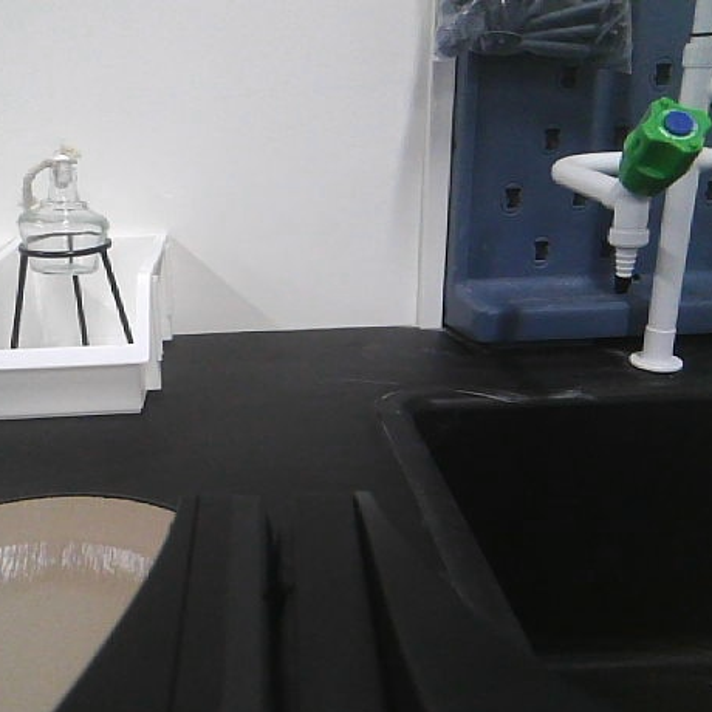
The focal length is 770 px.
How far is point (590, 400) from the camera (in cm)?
65.5
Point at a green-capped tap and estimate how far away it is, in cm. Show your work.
Location: (666, 143)
Endpoints: (637, 129), (689, 167)
Size in the image = √((689 − 637)² + (167 − 129)²) = 64 px
Actual size ≈ 3.8 cm
Distance = focal length × actual size / size in the image = 770 × 3.8 / 64 = 45.7 cm
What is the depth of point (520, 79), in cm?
74.2
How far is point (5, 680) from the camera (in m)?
0.321
